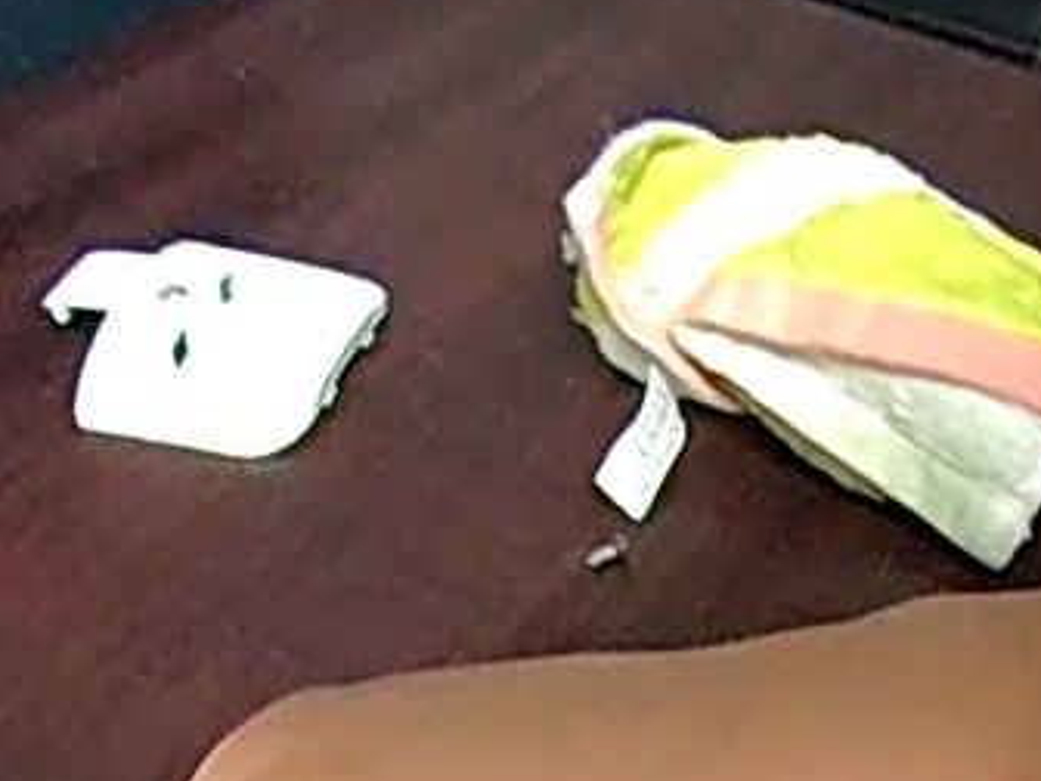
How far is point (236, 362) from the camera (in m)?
0.477
